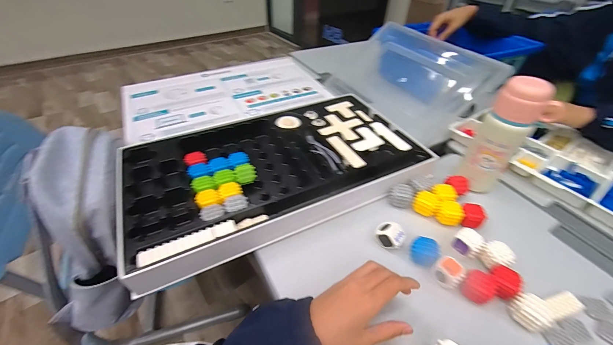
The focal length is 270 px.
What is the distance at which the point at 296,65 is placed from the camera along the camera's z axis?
95.3 cm

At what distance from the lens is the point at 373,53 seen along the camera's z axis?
2.692 ft

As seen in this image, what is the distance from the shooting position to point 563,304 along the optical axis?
14.49 inches

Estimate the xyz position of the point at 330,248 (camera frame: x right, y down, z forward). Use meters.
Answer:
(0.042, 0.130, 0.465)

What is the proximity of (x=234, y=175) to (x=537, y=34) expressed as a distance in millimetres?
1066

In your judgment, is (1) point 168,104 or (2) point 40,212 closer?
(2) point 40,212

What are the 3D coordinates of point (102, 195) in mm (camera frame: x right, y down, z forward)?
(-337, 38, 448)

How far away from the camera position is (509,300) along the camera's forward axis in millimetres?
365

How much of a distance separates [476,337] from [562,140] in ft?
1.882

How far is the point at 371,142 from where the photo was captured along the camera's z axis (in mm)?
565

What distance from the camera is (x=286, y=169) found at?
1.815 ft

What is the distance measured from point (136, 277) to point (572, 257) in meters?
0.640

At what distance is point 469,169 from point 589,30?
71.9 cm

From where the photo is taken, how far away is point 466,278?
0.379 meters

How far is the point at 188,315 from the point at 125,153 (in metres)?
0.679

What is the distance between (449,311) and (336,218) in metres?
0.210

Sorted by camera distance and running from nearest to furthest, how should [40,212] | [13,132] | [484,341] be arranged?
1. [484,341]
2. [40,212]
3. [13,132]

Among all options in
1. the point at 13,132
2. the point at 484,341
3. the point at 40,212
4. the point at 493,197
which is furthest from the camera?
the point at 13,132

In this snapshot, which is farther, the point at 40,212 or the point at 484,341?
the point at 40,212

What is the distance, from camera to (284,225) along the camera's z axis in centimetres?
44.7

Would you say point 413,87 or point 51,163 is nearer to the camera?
point 51,163

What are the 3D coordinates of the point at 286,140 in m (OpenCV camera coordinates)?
(-0.041, -0.066, 0.551)

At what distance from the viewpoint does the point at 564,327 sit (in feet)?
1.145
